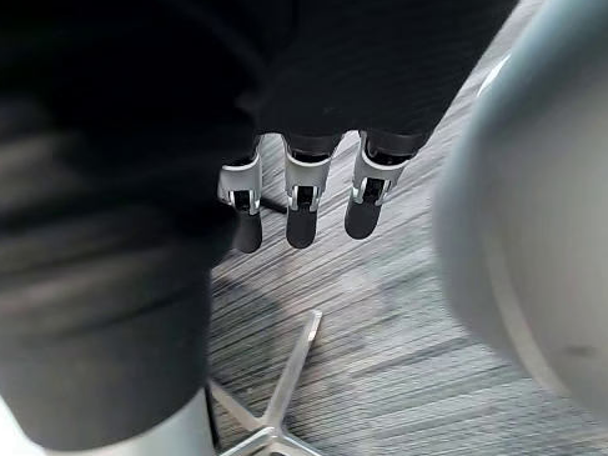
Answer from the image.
Range to the spot at column 537, row 452?
A. 19.6 inches
B. 10.4 inches
C. 69.8 inches
D. 37.0 inches
A
Give the depth of the spot at column 16, row 140 relative to the camera.
A. 3.5 inches
B. 7.6 inches
C. 1.6 inches
D. 0.8 inches
C
Need the farther of the spot at column 432, row 440 and the spot at column 289, row 272 from the camera.
A. the spot at column 432, row 440
B. the spot at column 289, row 272
B
Camera-wise, the spot at column 593, row 14 or the spot at column 95, row 161, which is closer?
A. the spot at column 593, row 14
B. the spot at column 95, row 161
B
The spot at column 332, row 138 is how far from the camera?
A. 9.9 inches
B. 4.6 inches
B
I need the actual distance from the spot at column 289, row 272 to the spot at column 95, row 161, not the on-screen one.
A. 13.9 inches
B. 26.9 inches
B
What distance separates the spot at column 432, row 440 from the spot at column 537, row 452?
A. 2.8 inches
B. 10.3 inches
C. 5.4 inches
D. 20.0 inches
C
